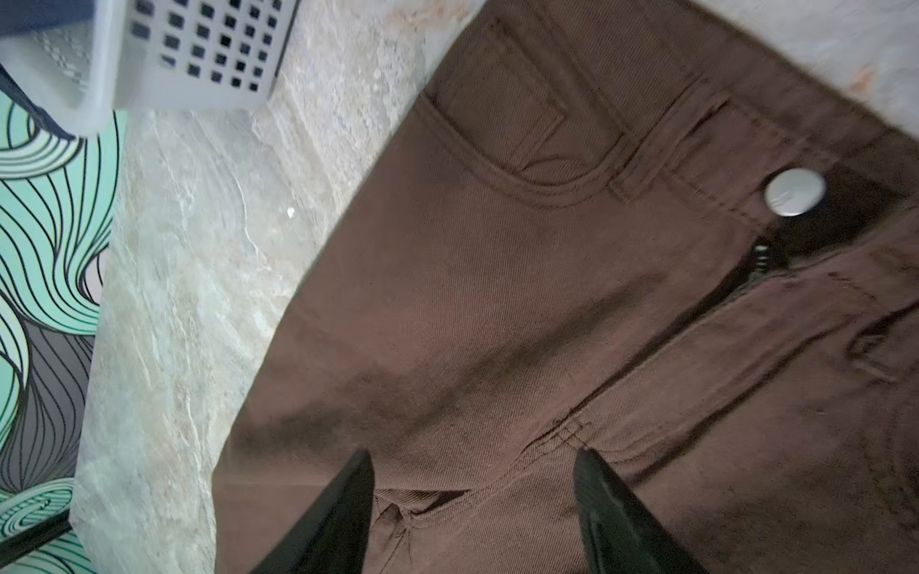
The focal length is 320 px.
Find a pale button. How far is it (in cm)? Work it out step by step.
Position in the image: (796, 190)
Endpoints: (785, 171), (805, 211)
Apparent span = sqrt((805 - 785)**2 + (211 - 171)**2) = 45 px
True span ~ 1.7 cm
Depth = focal length * true span / apparent span = 320 * 1.7 / 45 = 12.1 cm
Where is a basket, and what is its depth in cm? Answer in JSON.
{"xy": [164, 54], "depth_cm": 17.1}
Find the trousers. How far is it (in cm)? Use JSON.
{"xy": [560, 290], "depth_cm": 17.4}
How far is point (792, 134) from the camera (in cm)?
13.0
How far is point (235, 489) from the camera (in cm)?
31.9
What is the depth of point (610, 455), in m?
0.17
